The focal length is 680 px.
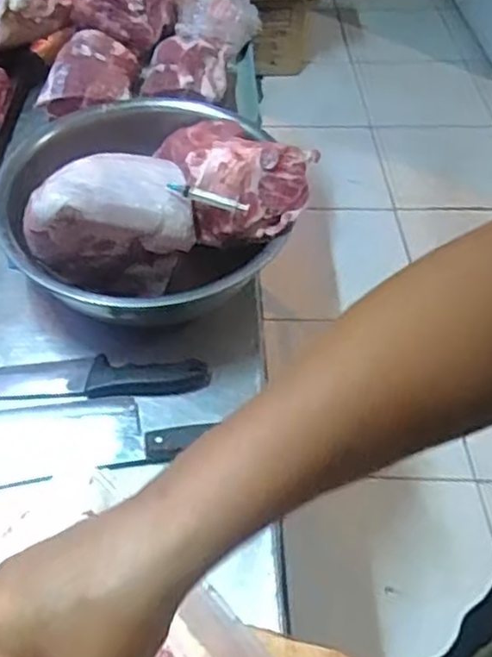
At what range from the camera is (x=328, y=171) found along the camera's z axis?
2.001 metres

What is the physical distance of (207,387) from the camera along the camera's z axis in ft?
2.621

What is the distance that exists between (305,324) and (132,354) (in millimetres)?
899

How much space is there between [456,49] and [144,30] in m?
1.575

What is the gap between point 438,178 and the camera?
6.640 feet

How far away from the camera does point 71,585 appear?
11.23 inches

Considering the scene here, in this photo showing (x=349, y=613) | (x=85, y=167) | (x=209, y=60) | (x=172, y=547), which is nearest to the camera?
(x=172, y=547)

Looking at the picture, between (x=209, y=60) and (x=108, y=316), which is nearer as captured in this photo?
(x=108, y=316)

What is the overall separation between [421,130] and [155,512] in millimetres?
2059

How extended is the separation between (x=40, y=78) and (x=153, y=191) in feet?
1.910

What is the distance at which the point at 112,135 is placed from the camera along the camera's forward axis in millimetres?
926

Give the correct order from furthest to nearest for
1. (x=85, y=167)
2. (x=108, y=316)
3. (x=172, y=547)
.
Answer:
(x=108, y=316) → (x=85, y=167) → (x=172, y=547)

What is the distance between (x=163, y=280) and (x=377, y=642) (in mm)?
830

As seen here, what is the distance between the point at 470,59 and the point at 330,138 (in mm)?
671

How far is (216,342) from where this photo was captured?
2.679 feet

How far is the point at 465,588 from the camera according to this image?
4.456ft

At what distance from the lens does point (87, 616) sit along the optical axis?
28.0 cm

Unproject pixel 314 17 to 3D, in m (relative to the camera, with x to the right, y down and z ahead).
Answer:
(0.262, -1.186, 2.523)

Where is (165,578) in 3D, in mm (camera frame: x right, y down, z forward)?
(-33, 97, 287)

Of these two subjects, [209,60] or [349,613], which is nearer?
[209,60]

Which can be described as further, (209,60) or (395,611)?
(395,611)

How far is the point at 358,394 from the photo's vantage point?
321 mm

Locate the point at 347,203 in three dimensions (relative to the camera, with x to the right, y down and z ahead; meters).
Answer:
(0.280, -0.356, 1.944)
